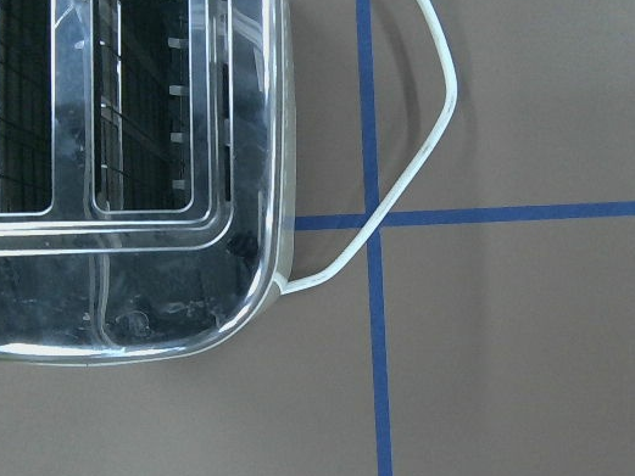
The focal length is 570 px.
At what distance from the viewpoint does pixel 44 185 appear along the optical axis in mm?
292

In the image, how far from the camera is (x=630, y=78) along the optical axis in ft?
1.30

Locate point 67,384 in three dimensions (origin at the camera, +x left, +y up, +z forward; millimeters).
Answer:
(173, -101, 388)

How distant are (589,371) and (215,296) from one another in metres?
0.29

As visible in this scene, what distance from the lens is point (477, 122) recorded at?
39.7 cm

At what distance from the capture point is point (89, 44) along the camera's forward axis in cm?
22.1

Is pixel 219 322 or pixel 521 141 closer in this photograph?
pixel 219 322

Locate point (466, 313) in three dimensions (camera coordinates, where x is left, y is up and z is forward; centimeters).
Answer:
(-10.3, -5.2, 38.9)

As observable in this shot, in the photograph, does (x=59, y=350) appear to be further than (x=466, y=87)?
No

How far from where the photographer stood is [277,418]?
0.39m

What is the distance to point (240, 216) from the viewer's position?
214mm

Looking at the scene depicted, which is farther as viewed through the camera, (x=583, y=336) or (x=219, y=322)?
(x=583, y=336)

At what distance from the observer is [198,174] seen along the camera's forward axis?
215mm

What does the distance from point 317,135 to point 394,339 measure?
15.1 centimetres

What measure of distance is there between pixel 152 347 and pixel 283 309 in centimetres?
18.2

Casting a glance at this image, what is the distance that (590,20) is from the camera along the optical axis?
40.1cm

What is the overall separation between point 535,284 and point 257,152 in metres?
0.25
